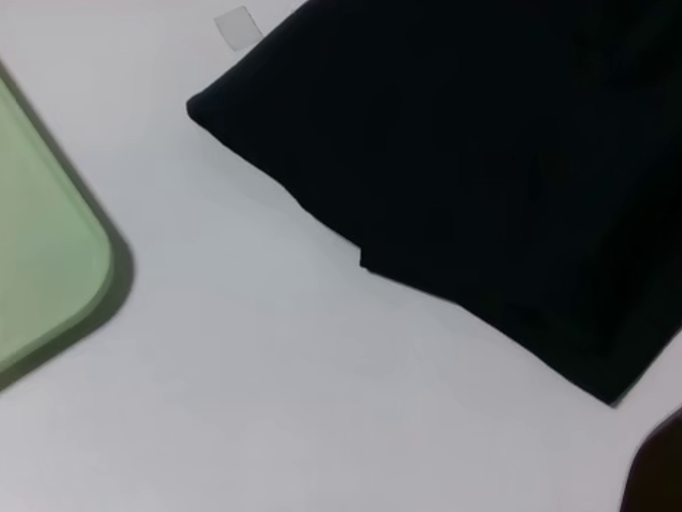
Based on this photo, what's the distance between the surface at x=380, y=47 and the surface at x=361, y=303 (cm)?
about 13.5 centimetres
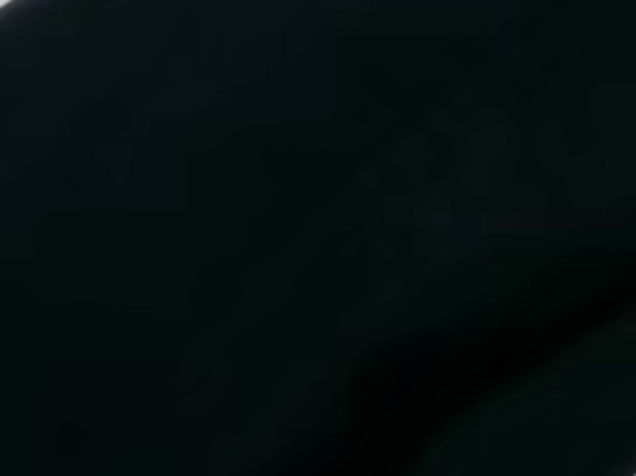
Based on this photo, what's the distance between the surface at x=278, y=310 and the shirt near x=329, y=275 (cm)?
about 2.0 centimetres
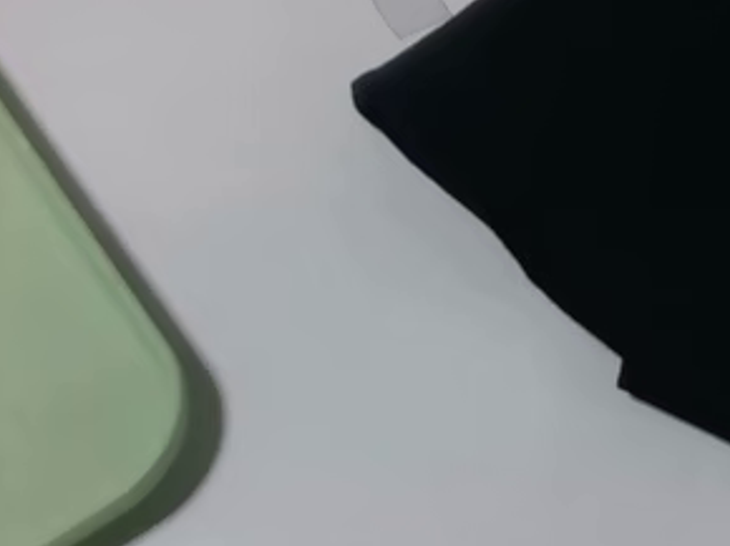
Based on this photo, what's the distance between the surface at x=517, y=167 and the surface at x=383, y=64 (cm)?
about 6.6 centimetres
